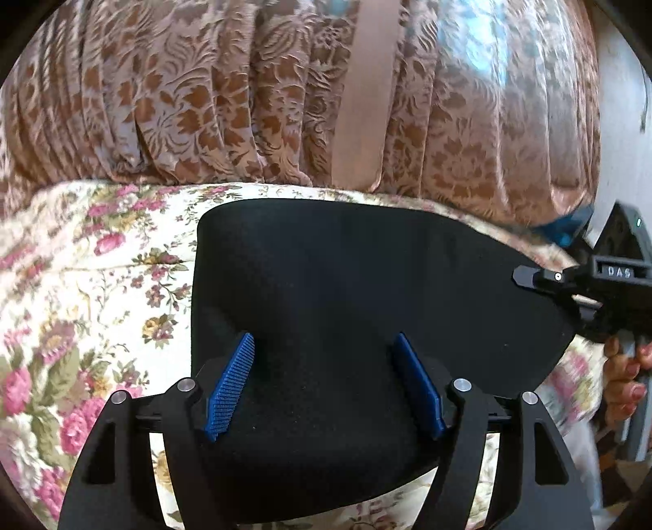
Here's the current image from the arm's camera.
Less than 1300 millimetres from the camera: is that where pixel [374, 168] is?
yes
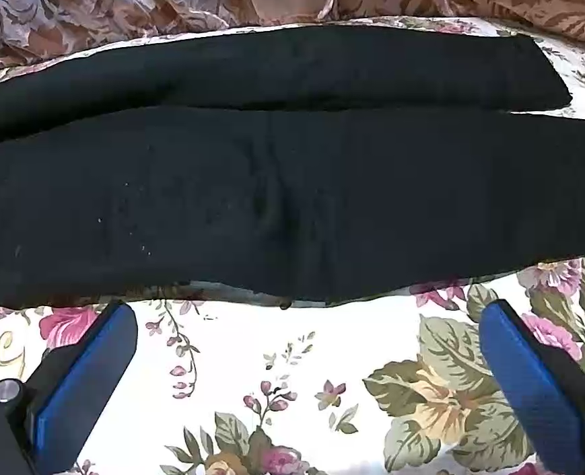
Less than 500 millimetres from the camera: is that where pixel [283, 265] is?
yes
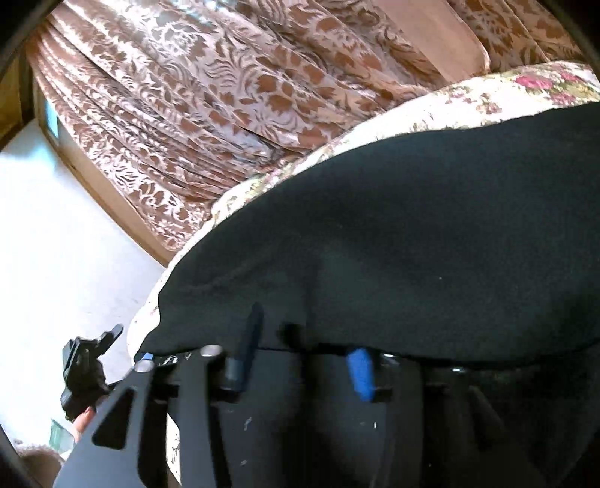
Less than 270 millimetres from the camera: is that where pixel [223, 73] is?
no
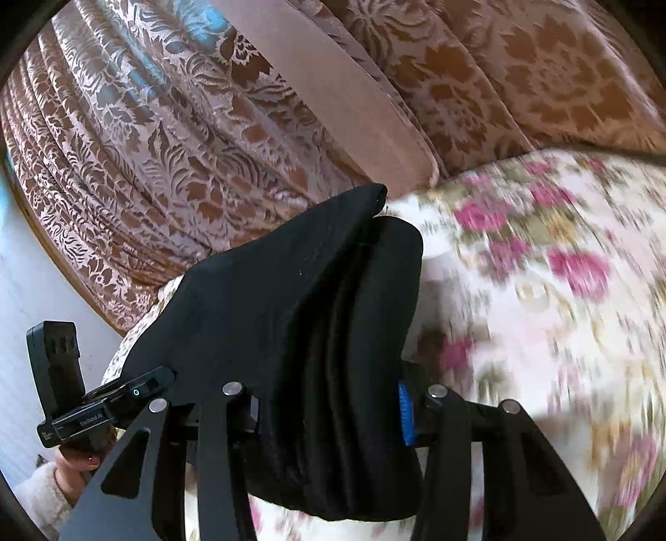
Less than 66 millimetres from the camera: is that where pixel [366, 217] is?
no
